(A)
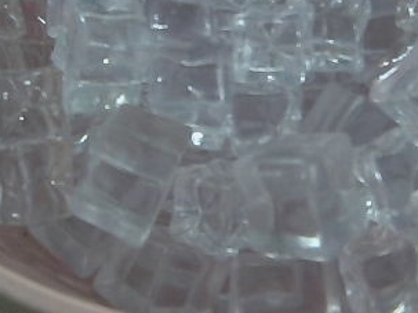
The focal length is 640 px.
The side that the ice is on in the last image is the left.
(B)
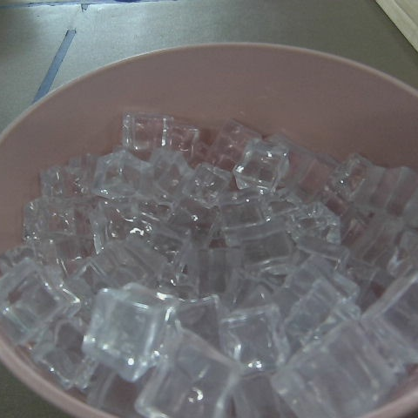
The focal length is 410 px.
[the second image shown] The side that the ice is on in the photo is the left.
